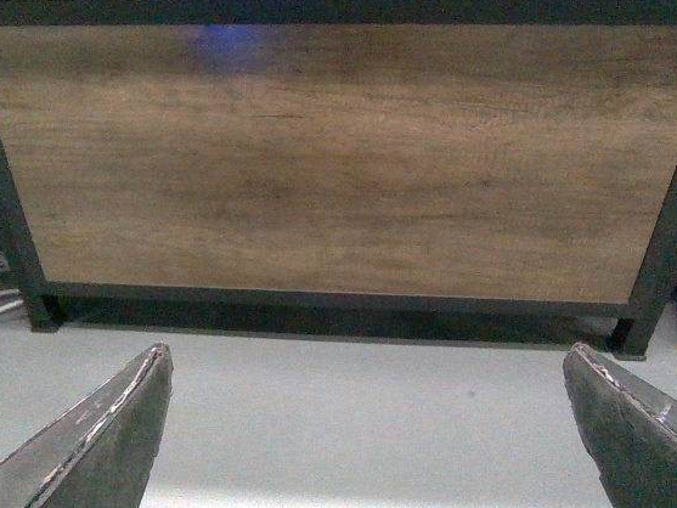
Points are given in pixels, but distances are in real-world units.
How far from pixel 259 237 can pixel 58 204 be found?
31.6cm

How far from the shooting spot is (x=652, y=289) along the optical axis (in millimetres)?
764

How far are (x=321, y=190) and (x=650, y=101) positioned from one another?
0.438 meters

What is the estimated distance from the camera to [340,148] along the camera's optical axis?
664 millimetres

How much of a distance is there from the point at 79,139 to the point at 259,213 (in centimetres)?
27.4

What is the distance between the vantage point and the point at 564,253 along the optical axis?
0.734 metres

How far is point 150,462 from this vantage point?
90 mm

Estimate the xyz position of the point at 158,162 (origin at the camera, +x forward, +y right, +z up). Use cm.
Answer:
(68.5, -25.8, 13.2)

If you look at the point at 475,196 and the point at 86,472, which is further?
the point at 475,196

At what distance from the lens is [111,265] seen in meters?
0.788

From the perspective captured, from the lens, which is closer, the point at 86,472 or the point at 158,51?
the point at 86,472

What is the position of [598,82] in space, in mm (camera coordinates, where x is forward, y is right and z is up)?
(606, 323, 214)

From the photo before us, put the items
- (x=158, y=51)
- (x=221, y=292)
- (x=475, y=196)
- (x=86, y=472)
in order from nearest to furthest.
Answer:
(x=86, y=472), (x=158, y=51), (x=475, y=196), (x=221, y=292)

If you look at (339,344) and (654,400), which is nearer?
(654,400)

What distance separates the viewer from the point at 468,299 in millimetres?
785

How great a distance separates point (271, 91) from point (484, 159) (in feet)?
0.983

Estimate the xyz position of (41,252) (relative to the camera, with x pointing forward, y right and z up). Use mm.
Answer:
(785, -493, 3)

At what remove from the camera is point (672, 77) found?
0.600 meters

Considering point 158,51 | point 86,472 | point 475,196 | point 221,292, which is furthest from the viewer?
point 221,292

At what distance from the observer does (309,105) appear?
635mm

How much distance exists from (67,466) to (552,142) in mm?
688

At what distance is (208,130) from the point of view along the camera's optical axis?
0.658 meters

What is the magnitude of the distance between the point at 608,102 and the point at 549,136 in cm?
7.7
